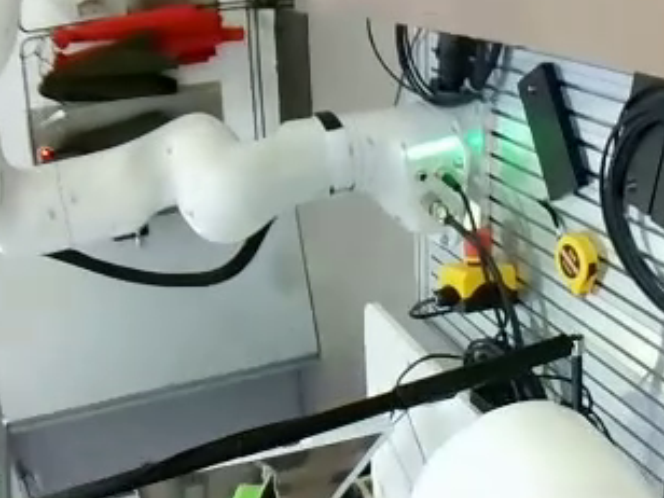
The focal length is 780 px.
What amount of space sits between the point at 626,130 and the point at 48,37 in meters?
3.805

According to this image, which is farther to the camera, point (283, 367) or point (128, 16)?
point (283, 367)

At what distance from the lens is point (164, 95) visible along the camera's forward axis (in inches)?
162.75

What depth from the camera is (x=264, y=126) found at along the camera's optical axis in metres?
4.417

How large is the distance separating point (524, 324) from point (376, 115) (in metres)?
0.342

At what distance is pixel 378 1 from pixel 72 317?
3828 millimetres

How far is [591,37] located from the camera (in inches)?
21.43

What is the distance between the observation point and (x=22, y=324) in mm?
4268

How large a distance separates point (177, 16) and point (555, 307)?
11.034 ft

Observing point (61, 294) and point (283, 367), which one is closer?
point (61, 294)

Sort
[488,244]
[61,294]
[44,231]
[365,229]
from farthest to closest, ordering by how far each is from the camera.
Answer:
[61,294]
[365,229]
[488,244]
[44,231]

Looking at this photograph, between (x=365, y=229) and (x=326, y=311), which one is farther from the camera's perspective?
(x=326, y=311)

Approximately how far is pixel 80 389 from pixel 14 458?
58.9 centimetres

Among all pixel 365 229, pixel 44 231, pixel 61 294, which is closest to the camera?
pixel 44 231

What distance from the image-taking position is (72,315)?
4.330 m

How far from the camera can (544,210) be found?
2.969ft

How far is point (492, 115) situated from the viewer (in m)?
0.975

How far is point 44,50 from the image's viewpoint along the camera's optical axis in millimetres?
3937

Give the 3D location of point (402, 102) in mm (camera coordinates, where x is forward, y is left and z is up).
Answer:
(1107, -97, 211)

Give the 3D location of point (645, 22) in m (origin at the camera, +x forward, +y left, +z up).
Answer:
(0.485, -0.208, 0.157)

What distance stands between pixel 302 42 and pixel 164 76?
30.39 inches

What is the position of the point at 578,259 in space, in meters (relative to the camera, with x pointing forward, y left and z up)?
(0.820, -0.267, -0.010)

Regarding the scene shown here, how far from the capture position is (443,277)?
1009mm
